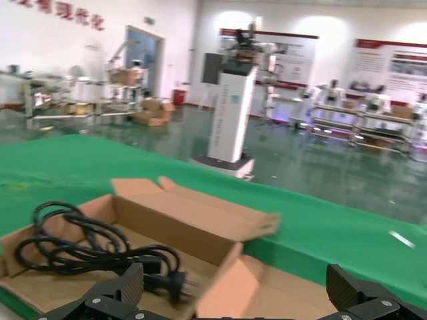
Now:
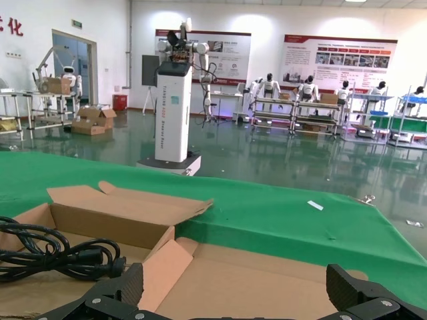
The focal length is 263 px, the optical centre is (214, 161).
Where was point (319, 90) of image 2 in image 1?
[391, 101]
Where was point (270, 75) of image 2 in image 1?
[335, 81]
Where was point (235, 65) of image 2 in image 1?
[297, 69]
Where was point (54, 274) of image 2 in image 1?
[111, 275]
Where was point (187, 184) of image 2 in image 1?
[248, 191]
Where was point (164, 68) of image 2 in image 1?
[228, 66]
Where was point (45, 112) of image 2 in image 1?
[112, 100]
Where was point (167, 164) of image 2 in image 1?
[219, 163]
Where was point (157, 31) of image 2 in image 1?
[222, 30]
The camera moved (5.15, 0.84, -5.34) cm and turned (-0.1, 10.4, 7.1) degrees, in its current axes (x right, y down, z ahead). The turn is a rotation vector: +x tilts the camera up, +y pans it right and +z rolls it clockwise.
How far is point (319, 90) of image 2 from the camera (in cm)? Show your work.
In image 1: (391, 101)
Lens distortion: small
Without the rotation = (391, 101) rotated by (0.1, -10.4, -7.1) degrees = (321, 89)
Parallax in x = 321 - 319 = 2 px, too small to triangulate
Depth ≈ 606.9 cm
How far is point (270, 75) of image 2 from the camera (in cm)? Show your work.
In image 1: (335, 81)
Lens distortion: small
Without the rotation = (335, 81) rotated by (0.1, -10.4, -7.1) degrees = (271, 75)
Parallax in x = 271 - 270 = 1 px, too small to triangulate
Depth ≈ 607.3 cm
